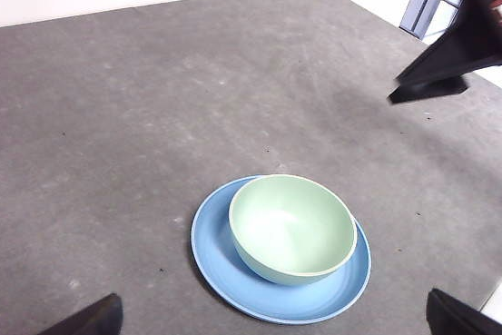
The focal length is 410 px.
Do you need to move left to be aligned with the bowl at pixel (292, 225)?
No.
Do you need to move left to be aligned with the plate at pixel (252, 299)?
Yes.
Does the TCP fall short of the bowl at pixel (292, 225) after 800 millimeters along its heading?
No.
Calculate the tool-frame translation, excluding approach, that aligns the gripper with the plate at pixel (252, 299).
25 millimeters to the left and 163 millimeters down.
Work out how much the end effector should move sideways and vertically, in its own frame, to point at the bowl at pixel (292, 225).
18 millimeters to the right and 124 millimeters down.
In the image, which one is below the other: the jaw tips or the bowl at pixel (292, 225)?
The jaw tips.
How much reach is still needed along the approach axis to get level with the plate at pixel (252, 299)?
Approx. 249 millimeters.
